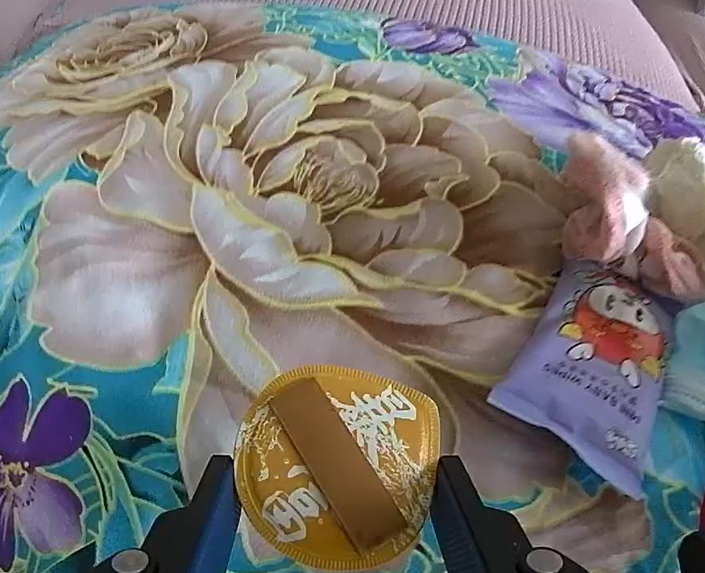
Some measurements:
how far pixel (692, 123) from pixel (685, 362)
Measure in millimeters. 245 mm
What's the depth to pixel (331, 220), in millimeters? 217 mm
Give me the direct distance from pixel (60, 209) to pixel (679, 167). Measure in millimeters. 295 mm
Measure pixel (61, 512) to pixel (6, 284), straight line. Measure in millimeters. 116 mm
